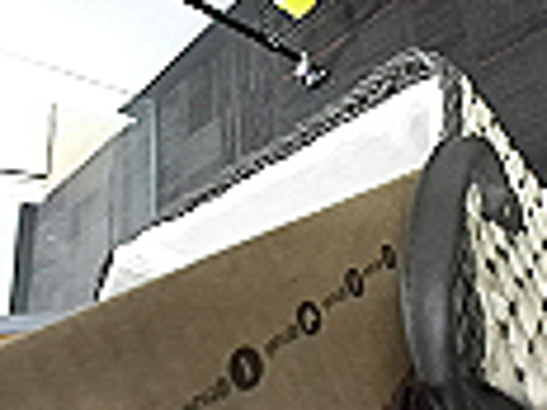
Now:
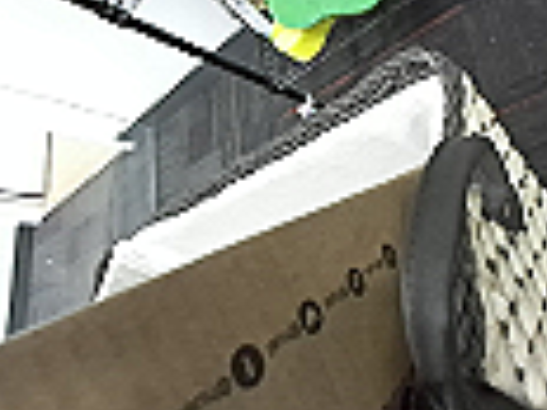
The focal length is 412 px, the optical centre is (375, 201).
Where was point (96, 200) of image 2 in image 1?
[98, 176]
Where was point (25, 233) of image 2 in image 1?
[30, 210]
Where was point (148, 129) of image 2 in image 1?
[149, 103]
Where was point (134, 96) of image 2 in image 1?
[136, 67]
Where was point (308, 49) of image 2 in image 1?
[304, 2]
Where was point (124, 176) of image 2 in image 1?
[125, 152]
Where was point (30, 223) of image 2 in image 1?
[34, 202]
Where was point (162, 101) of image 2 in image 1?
[163, 72]
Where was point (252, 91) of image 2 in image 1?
[251, 60]
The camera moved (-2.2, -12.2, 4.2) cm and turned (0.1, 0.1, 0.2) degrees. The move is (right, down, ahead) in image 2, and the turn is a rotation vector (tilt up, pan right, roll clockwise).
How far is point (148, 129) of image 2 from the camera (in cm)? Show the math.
Match in image 1: (149, 103)
Lens distortion: small
Without the rotation = (149, 103) rotated by (-0.1, -0.1, -0.2) degrees = (148, 104)
Parallax in y = 104 - 129 = -25 px
Pixels from centre = 104 - 201 = -97 px
Depth = (focal length × move down - pixels from centre × move ahead) / parallax = (412 × (-12.2) - (-97) × 4.2) / (-25) = (-5026.4 - (-407.4)) / (-25) = -4619 / (-25) = 184.8 cm
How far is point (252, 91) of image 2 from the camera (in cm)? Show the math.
Match in image 1: (251, 60)
Lens distortion: small
Without the rotation = (251, 60) rotated by (-0.1, -0.1, -0.2) degrees = (250, 61)
Parallax in y = 61 - 91 = -30 px
Pixels from centre = 61 - 201 = -140 px
Depth = (focal length × move down - pixels from centre × move ahead) / parallax = (412 × (-12.2) - (-140) × 4.2) / (-30) = (-5026.4 - (-588)) / (-30) = -4438.4 / (-30) = 147.9 cm
